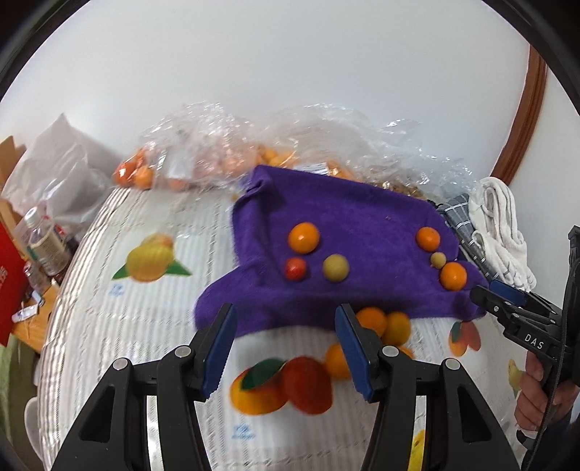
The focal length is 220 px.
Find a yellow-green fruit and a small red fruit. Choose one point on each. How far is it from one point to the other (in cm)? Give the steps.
Yellow-green fruit: at (335, 267), depth ≈ 21.1 cm
Small red fruit: at (295, 269), depth ≈ 20.5 cm
Gap across the image ≈ 3.9 cm
Depth gap = 21.1 − 20.5 = 0.6 cm
Straight-line distance = √(gap across the image² + depth gap²) = √(3.9² + 0.6²) = 3.9 cm
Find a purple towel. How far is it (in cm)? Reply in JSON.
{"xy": [344, 225], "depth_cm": 29.5}
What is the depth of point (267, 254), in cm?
20.2
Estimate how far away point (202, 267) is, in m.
0.21
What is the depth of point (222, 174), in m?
0.27
